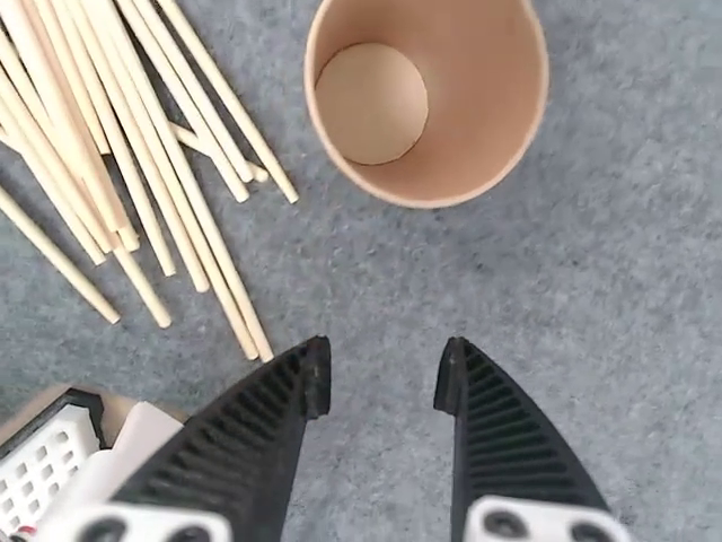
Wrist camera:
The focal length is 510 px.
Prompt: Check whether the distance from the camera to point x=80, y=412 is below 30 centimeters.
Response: yes

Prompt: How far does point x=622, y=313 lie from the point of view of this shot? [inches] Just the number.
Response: 11.3

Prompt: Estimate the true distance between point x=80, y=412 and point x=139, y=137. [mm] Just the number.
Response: 124

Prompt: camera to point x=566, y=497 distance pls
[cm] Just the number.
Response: 8.3

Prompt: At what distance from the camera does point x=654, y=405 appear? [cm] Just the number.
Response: 30.6

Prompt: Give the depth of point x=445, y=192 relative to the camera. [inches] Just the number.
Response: 6.4

